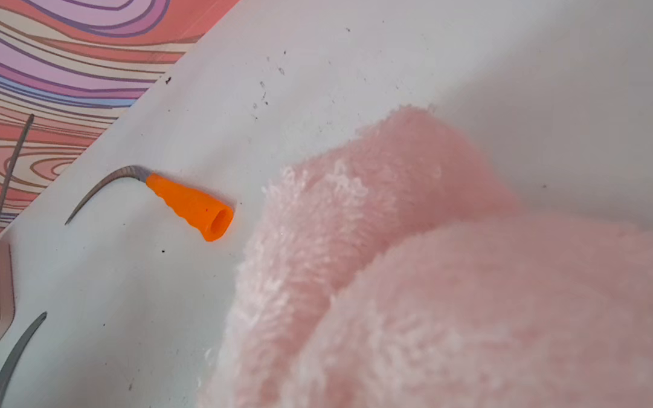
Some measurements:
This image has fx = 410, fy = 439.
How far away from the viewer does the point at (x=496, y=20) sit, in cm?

28.1 centimetres

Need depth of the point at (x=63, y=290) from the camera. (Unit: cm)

45.7 centimetres

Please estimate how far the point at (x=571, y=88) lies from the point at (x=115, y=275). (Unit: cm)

41.9 centimetres

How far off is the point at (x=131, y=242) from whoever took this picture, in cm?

42.0 centimetres

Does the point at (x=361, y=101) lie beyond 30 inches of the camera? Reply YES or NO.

NO

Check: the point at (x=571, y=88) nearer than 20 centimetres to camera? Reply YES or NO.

NO

